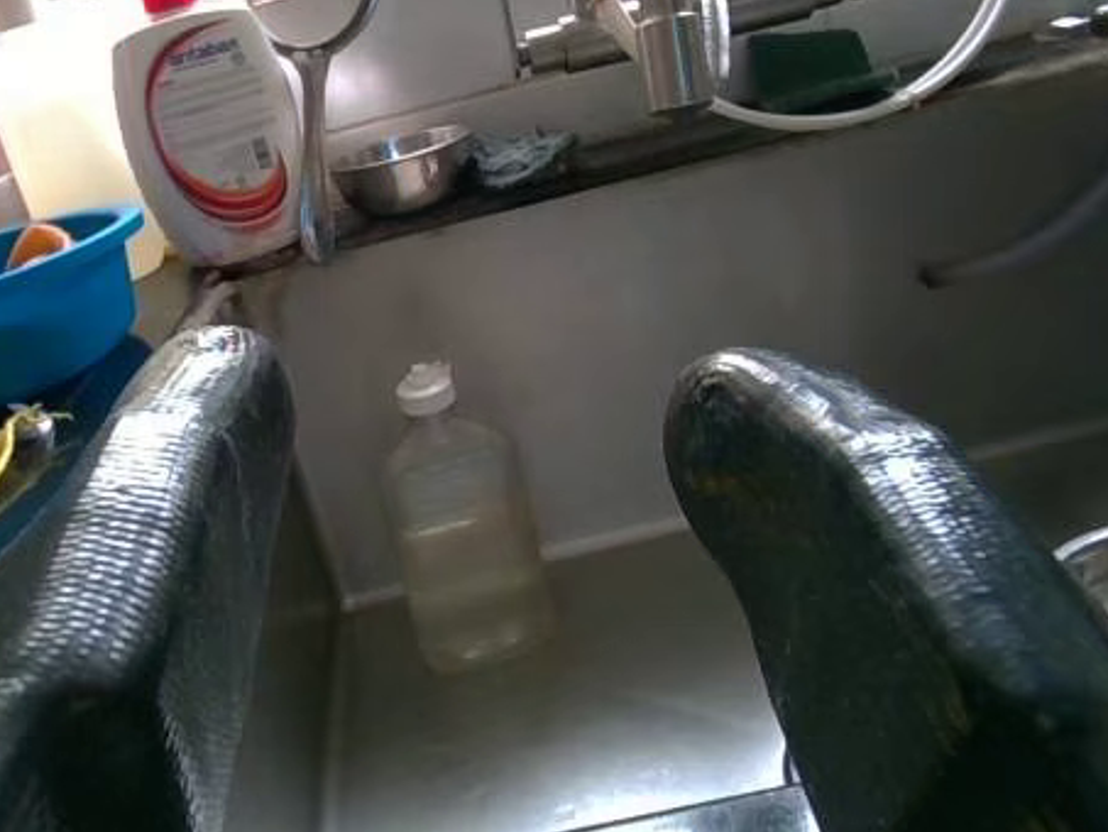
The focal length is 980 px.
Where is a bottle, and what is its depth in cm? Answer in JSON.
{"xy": [480, 608], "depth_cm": 53.0}
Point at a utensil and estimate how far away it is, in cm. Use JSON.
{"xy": [399, 177], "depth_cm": 53.1}
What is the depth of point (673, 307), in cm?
55.8
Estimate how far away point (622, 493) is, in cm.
59.5
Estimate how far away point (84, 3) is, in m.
0.531
